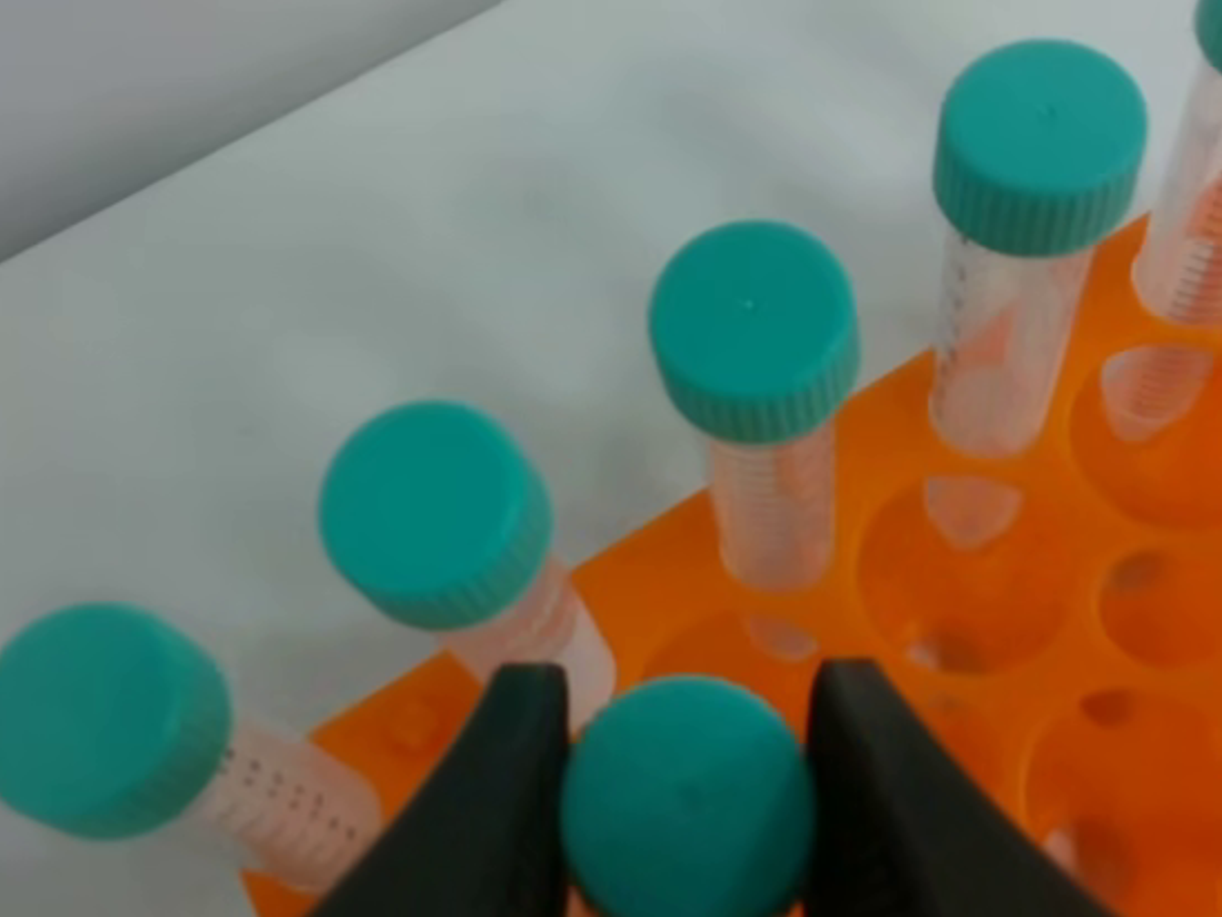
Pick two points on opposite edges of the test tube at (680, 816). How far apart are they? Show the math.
True span ~ 2.0 cm
Edge pixels: (562, 816), (813, 816)
Span in pixels = 813 - 562 = 251 px
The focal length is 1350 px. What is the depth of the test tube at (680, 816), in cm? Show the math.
Distance = focal length * true span / span in pixels = 1350 * 2.0 / 251 = 10.8 cm
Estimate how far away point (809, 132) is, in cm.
29.0
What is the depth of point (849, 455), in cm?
19.0
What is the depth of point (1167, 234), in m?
0.187
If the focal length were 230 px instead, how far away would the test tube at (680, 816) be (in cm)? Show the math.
Distance = focal length * true span / span in pixels = 230 * 2.0 / 251 = 1.8 cm
